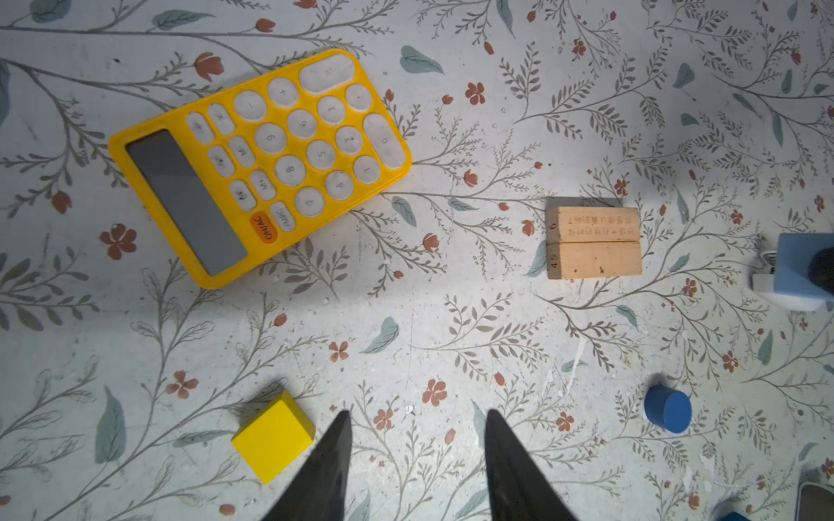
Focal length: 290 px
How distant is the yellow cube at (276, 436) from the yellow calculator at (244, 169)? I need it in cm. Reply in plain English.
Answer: The estimated distance from the yellow cube at (276, 436) to the yellow calculator at (244, 169) is 14 cm.
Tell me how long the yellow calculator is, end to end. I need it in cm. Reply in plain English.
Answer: From one end to the other, the yellow calculator is roughly 14 cm.
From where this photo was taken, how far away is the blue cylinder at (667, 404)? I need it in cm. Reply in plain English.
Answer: The range from the camera to the blue cylinder at (667, 404) is 22 cm.
